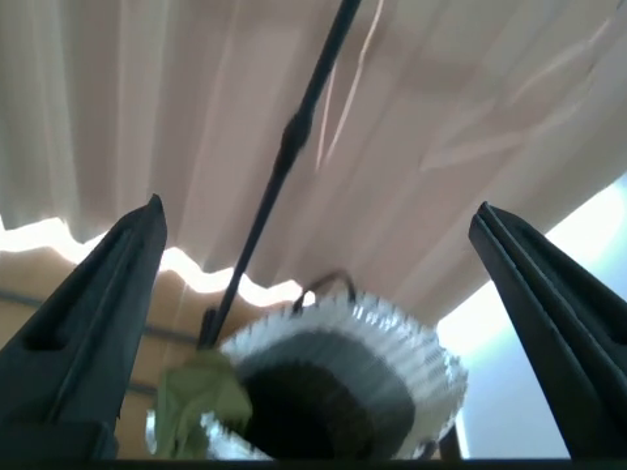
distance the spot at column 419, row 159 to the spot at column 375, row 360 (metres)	0.482
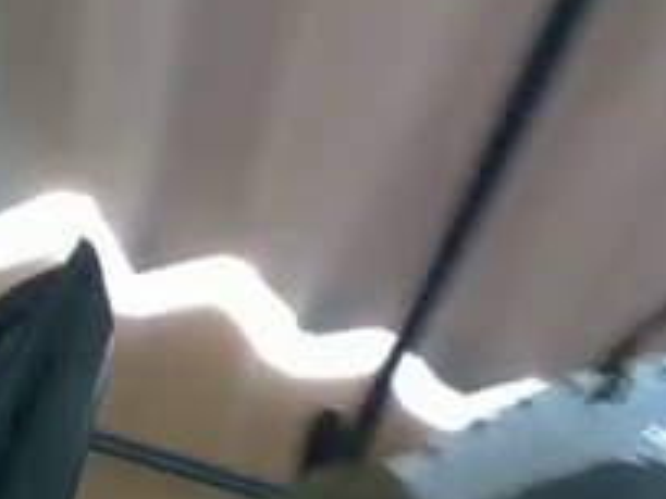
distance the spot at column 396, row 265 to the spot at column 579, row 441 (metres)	0.460
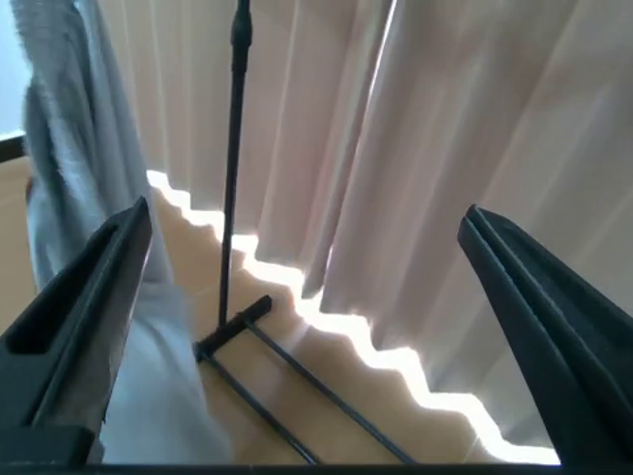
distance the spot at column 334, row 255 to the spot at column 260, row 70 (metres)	0.517
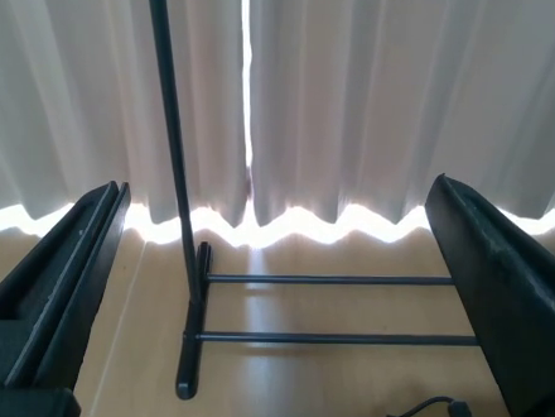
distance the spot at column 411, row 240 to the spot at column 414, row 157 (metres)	0.242
